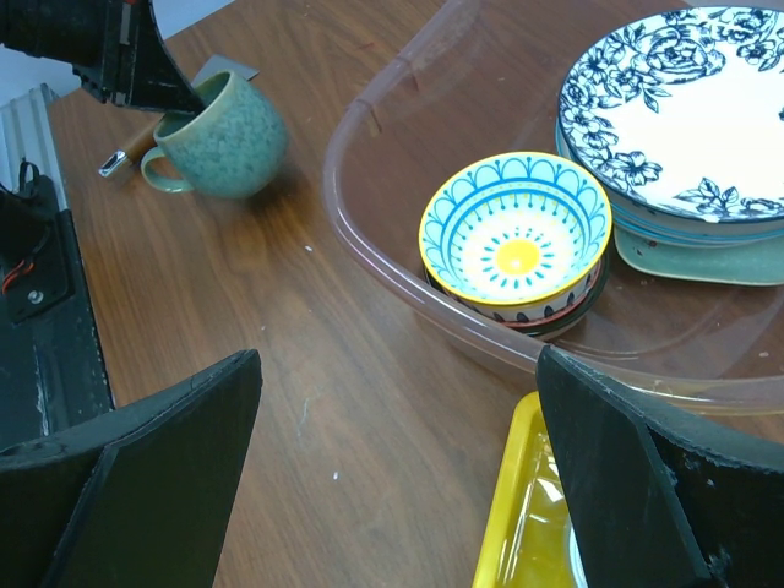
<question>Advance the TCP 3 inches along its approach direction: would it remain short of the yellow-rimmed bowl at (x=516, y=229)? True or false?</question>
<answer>True</answer>
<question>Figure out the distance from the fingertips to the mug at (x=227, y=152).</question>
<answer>About 13.6 inches</answer>
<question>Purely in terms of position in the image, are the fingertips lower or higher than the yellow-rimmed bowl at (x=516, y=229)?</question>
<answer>Lower</answer>
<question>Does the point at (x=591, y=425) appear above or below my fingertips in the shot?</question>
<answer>Below</answer>
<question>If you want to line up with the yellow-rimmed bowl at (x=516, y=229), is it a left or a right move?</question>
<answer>Right</answer>
